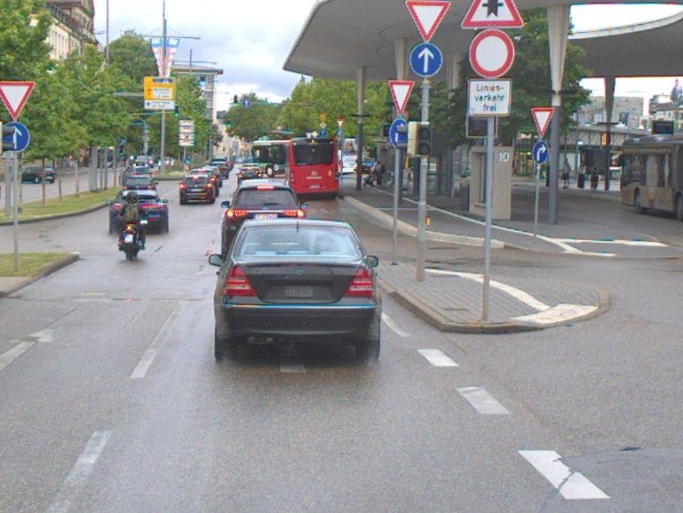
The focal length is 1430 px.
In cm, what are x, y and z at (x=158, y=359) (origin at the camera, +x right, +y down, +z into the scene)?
(-184, 99, 1442)

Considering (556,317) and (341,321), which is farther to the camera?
(556,317)

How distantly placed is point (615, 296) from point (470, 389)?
11.3 m

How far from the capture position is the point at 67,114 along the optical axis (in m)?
68.0

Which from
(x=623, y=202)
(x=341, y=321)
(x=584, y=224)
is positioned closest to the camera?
(x=341, y=321)

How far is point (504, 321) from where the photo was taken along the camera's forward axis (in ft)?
58.9

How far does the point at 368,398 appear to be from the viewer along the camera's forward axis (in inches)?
464

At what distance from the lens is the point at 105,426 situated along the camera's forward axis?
33.7 feet

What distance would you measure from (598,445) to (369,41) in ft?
189

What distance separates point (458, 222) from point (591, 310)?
2721 cm

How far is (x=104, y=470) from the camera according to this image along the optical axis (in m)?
8.67

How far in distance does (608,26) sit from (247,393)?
58364mm

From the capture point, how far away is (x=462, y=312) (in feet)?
63.0

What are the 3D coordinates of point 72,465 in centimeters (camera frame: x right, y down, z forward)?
(-164, 121, 868)

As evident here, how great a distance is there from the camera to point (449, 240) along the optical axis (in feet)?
134

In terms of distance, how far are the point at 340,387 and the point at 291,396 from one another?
0.69 m

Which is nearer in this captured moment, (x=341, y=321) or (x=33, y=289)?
(x=341, y=321)

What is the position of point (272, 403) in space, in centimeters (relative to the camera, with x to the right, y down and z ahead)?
(-54, 109, 1125)

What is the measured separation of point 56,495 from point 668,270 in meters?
23.9

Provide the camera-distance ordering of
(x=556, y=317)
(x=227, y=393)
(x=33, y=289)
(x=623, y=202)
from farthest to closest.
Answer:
(x=623, y=202) > (x=33, y=289) > (x=556, y=317) > (x=227, y=393)

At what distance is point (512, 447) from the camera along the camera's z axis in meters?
9.61

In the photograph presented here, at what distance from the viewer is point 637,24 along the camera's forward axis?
6462cm

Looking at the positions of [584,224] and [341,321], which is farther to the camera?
[584,224]
